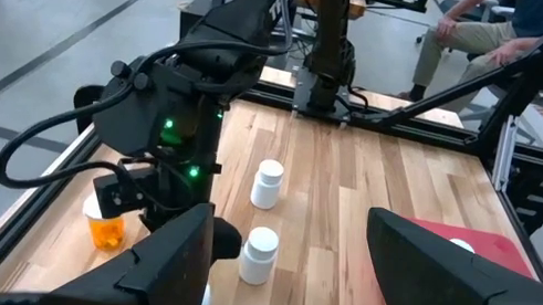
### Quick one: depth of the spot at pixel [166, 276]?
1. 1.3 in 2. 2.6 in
2.

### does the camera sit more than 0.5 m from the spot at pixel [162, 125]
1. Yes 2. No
2.

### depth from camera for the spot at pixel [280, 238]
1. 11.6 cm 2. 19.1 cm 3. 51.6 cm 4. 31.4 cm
3.

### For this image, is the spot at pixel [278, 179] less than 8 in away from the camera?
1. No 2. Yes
1.

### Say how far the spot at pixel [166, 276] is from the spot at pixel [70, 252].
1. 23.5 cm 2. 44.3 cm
2.

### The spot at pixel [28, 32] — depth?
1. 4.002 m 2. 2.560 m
2.

